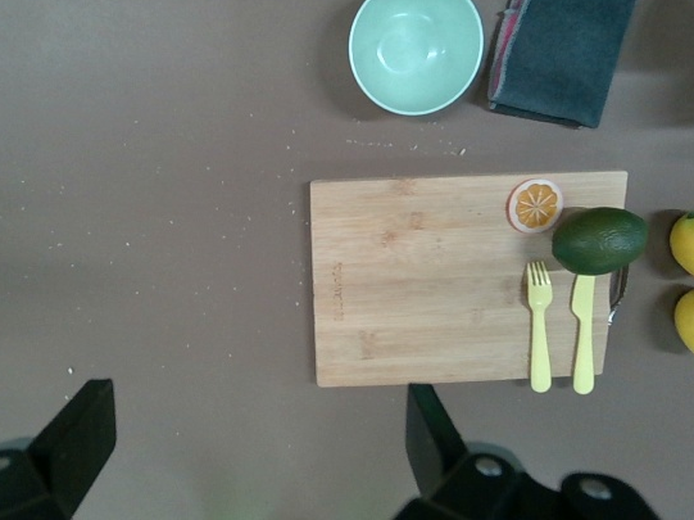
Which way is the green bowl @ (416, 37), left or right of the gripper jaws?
right
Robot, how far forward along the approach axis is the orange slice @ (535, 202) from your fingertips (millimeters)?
~350 mm
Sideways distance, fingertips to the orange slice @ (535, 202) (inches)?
10.2 in right
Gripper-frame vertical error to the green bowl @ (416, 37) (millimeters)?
191 mm up
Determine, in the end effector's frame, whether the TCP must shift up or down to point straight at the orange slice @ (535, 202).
up
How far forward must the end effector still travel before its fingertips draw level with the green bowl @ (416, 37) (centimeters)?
~33.6 cm
